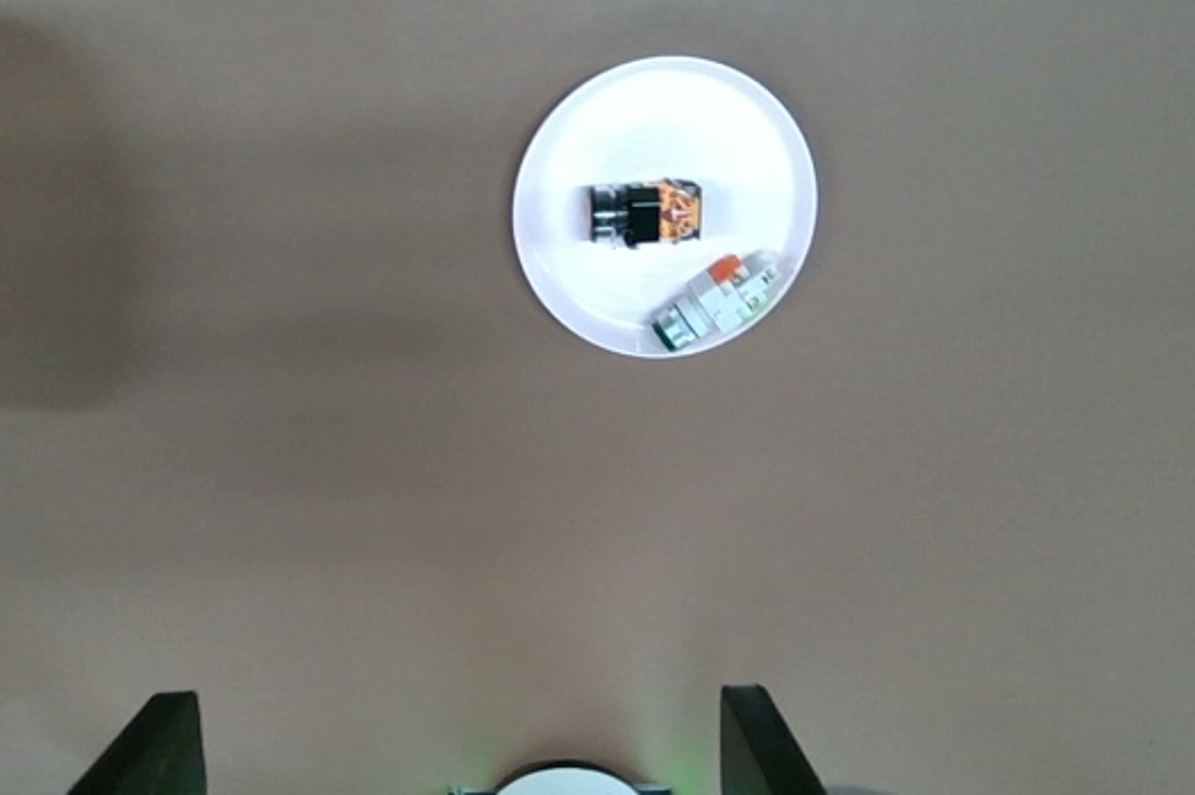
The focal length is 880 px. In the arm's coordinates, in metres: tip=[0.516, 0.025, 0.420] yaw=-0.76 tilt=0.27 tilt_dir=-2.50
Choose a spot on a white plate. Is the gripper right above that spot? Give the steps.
White plate: pixel (653, 119)
Spot straight below the gripper: (522, 235)
Gap right in the picture: about 0.080 m
Gap up in the picture: about 0.067 m
Picture right, in the arm's axes = (cos(yaw), sin(yaw)) = (cos(-0.76), sin(-0.76)) = (0.725, -0.689)
Picture up, in the arm's axes = (-sin(yaw), cos(yaw)) = (0.689, 0.725)
Move = gap right * picture right + gap up * picture up = 0.080 * (0.725, -0.689) + 0.067 * (0.689, 0.725) = (0.104, -0.007) m
New position = tip + move = (0.516, 0.025) + (0.104, -0.007) = (0.620, 0.018) m
Length of the move = sqrt(0.104^2 + (-0.007)^2) = 0.104 m
Lined up (within 0.02 m)? 0.104 >= 0.02, so no
